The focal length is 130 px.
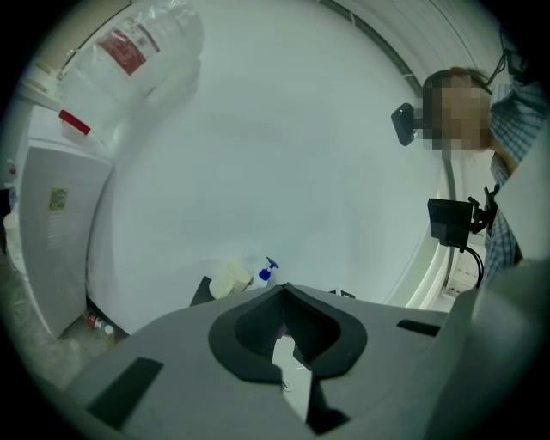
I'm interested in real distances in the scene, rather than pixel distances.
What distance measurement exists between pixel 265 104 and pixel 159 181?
401 mm

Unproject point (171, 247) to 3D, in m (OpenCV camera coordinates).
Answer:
(-0.323, 0.085, 0.328)

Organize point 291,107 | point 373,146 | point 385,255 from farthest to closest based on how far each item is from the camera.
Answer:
point 385,255 > point 373,146 > point 291,107

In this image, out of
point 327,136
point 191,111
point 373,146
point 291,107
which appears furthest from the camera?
point 373,146

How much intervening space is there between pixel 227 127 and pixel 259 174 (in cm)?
17.1

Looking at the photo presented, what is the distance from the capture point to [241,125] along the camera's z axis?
32.6 centimetres

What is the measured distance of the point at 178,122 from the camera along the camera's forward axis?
277mm

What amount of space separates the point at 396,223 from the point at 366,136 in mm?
491

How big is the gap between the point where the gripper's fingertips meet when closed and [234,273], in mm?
309

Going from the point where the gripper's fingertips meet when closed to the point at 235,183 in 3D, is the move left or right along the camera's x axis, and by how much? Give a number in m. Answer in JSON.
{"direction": "left", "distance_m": 0.128}

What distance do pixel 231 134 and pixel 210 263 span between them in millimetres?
393

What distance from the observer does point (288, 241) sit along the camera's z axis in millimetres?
417

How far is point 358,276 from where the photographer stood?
0.541 metres

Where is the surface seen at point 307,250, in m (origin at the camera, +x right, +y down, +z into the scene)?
(0.104, 0.107, 0.441)

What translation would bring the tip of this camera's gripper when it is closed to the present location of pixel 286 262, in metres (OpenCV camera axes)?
(0.023, 0.092, 0.319)

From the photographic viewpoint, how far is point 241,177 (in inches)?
13.87

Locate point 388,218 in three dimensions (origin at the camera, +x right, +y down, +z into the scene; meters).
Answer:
(0.567, -0.007, 0.543)

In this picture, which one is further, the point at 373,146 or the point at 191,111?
the point at 373,146

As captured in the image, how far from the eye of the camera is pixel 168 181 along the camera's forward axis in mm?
301

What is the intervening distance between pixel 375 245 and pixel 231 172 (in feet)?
2.244

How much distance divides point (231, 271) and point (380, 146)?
80.7 centimetres

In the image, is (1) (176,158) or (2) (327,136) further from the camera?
(2) (327,136)

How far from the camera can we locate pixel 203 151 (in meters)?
0.314

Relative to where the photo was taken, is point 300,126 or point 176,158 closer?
point 176,158

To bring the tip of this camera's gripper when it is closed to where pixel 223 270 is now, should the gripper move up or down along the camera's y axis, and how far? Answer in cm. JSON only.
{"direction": "down", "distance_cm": 9.8}

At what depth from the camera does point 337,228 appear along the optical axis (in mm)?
459

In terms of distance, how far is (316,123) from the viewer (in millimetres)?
381
